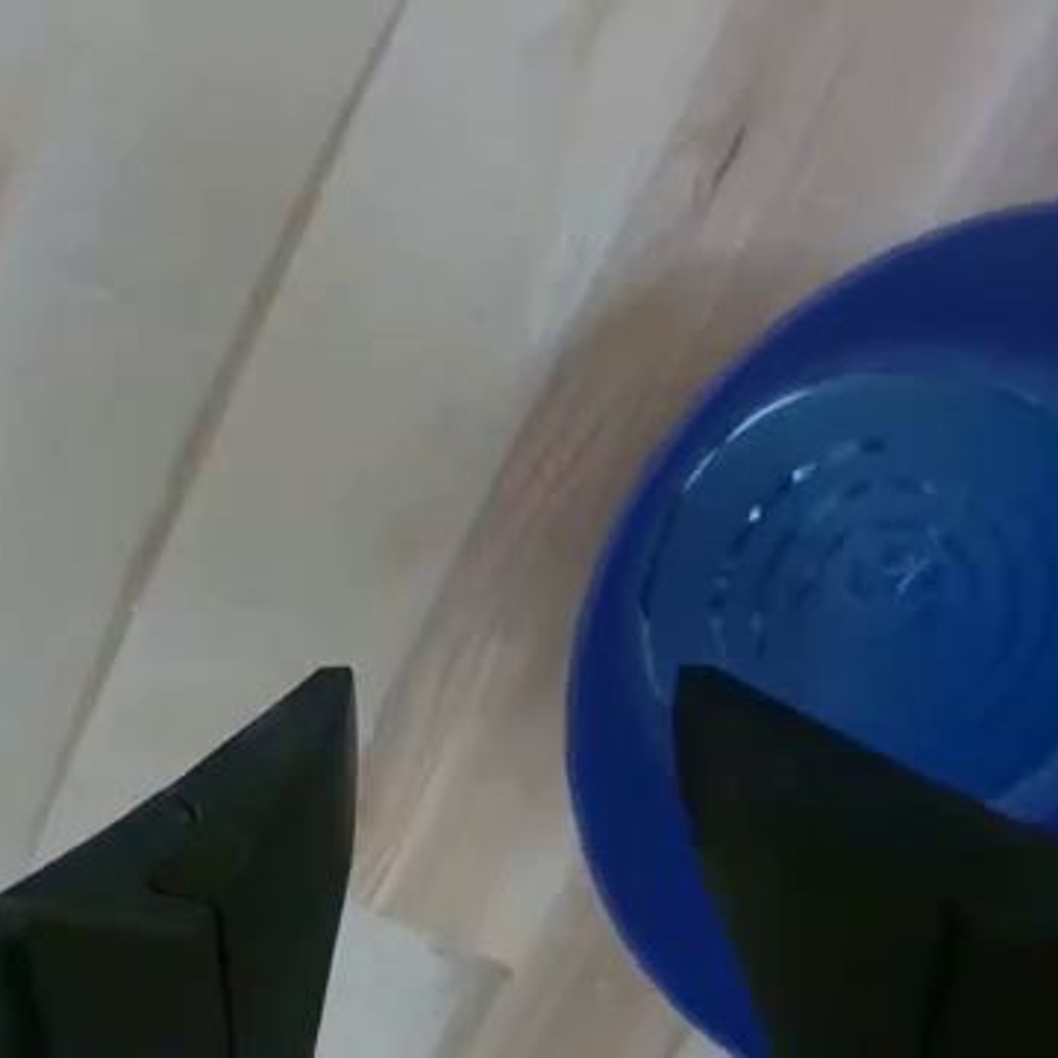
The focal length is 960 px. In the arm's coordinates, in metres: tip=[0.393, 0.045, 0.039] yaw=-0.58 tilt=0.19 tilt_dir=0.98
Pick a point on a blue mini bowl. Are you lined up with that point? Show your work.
Blue mini bowl: pixel (924, 589)
Spot straight below the gripper: (486, 593)
Error right in the picture ≈ 0.069 m
Error up in the picture ≈ 0.002 m
Picture right, in the arm's axes = (cos(yaw), sin(yaw)) = (cos(-0.58), sin(-0.58)) = (0.836, -0.548)
Picture up, in the arm's axes = (-sin(yaw), cos(yaw)) = (0.548, 0.836)
Move = error right · picture right + error up · picture up = 0.069 · (0.836, -0.548) + 0.002 · (0.548, 0.836) = (0.059, -0.036) m
Goal = tip + move = (0.393, 0.045) + (0.059, -0.036) = (0.452, 0.009) m
Length of the move = √(0.059² + (-0.036)²) = 0.069 m
Lined up (within 0.02 m)? 0.069 ≥ 0.02, so no
